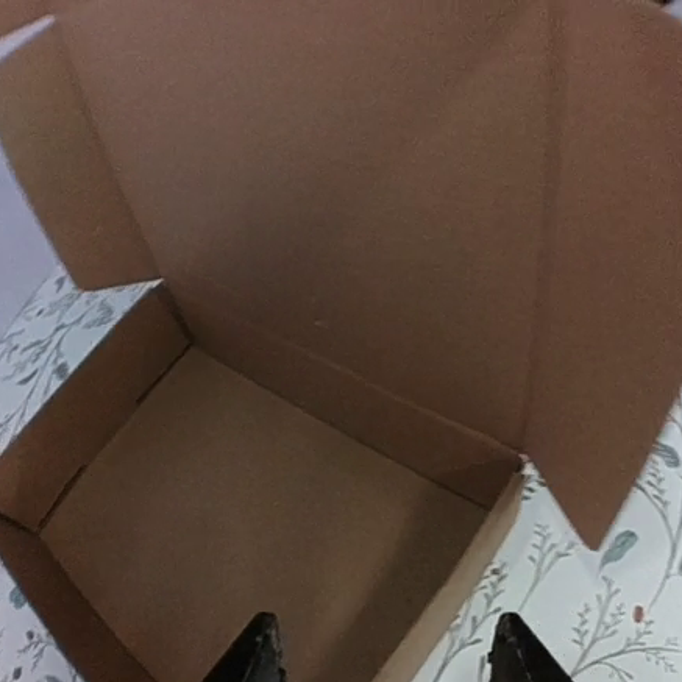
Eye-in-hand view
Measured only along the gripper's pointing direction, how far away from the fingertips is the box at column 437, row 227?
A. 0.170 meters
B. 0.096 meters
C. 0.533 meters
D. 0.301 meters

B

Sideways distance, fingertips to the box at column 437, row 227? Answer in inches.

0.6 inches to the right

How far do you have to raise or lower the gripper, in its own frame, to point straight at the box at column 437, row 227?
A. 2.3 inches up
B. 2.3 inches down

A

